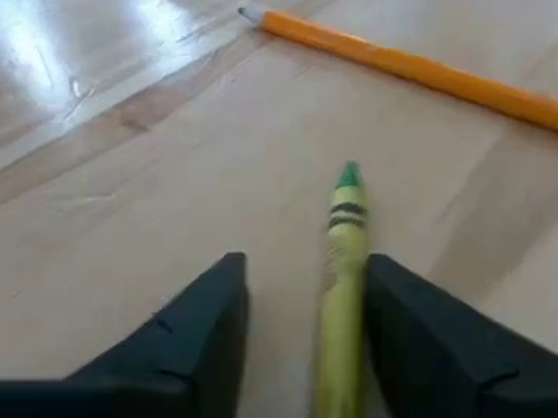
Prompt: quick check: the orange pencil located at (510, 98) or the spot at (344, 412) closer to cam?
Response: The spot at (344, 412) is closer to the camera.

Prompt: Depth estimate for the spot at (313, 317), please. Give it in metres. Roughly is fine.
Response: Close to 0.11 metres.

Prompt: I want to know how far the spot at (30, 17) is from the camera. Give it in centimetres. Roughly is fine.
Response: Its depth is about 18 centimetres.

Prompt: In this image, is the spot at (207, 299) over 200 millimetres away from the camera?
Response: No

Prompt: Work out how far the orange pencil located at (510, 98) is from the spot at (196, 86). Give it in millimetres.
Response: I'd say 93 millimetres.

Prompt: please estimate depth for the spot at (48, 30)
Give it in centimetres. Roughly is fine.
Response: I'd say 17 centimetres.

